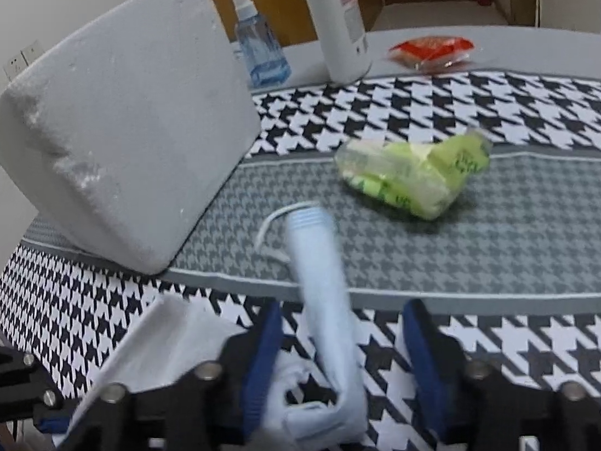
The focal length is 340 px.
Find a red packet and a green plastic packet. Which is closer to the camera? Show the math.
Red packet: pixel (431, 51), depth ≈ 28.7 cm
Green plastic packet: pixel (412, 176), depth ≈ 16.8 cm
Comparison: 16.8 < 28.7
Closer to the camera: green plastic packet
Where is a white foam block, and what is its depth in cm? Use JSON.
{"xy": [121, 121], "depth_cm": 16.0}
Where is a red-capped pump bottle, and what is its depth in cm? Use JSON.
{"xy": [332, 6], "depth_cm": 25.9}
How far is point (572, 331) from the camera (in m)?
0.12
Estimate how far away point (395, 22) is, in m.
2.69
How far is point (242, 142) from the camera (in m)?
0.27
